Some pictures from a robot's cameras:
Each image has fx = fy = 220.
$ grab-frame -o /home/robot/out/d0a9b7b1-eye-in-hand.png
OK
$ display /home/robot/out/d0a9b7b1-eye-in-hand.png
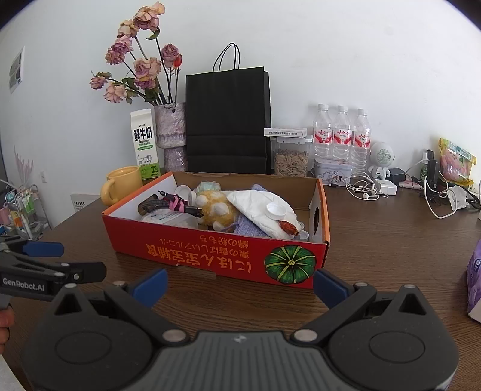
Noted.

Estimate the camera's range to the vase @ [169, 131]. approximately 25.7 inches
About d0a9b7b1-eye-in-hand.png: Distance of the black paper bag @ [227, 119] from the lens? approximately 23.8 inches
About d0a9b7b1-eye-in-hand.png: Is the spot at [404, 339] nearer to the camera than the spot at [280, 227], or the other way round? the spot at [404, 339]
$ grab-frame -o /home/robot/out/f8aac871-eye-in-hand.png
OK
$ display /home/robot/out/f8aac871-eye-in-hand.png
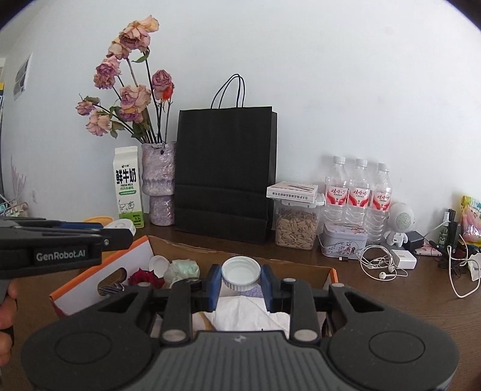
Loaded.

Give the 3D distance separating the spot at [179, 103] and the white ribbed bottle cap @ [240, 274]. approximately 25.4 inches
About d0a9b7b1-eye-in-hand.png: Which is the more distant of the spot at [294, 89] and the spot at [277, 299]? the spot at [294, 89]
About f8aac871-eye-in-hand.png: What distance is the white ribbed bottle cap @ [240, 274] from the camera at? approximately 5.5 inches
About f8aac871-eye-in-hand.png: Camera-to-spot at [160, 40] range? approximately 21.9 inches
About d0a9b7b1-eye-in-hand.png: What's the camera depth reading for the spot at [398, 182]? approximately 23.1 inches
